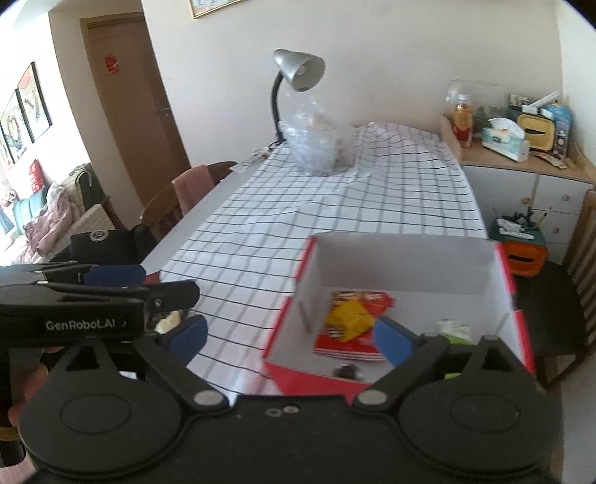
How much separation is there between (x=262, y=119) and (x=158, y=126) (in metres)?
1.824

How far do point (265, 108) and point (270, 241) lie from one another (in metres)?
0.812

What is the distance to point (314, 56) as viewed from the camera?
2.304 ft

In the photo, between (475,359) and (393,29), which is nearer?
(475,359)

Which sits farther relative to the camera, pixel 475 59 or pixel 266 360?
pixel 475 59

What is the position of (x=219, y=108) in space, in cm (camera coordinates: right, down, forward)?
(-35.2, -70.1, 117.3)

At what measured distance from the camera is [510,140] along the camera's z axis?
63.3 centimetres

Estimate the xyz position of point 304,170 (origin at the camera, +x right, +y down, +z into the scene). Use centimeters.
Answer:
(3.8, -25.9, 83.8)

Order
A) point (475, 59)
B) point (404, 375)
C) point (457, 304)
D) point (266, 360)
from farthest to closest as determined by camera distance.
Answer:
point (475, 59)
point (457, 304)
point (266, 360)
point (404, 375)

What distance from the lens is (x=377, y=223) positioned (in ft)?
1.902

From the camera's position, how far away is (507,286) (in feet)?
0.859

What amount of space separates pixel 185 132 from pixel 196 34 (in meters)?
0.547

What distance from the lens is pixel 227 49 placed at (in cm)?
96.3

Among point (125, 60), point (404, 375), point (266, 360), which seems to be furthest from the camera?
point (125, 60)

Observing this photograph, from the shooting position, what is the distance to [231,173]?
0.997m

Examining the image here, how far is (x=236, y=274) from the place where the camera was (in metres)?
0.543

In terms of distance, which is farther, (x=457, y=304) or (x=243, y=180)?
(x=243, y=180)

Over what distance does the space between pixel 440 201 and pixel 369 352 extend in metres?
0.450

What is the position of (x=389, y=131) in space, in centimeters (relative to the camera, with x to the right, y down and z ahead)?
(35.8, -45.4, 91.4)

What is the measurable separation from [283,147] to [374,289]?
0.765 meters

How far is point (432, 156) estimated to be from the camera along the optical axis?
76.3cm

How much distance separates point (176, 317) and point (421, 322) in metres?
0.398

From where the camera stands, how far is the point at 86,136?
1593 millimetres
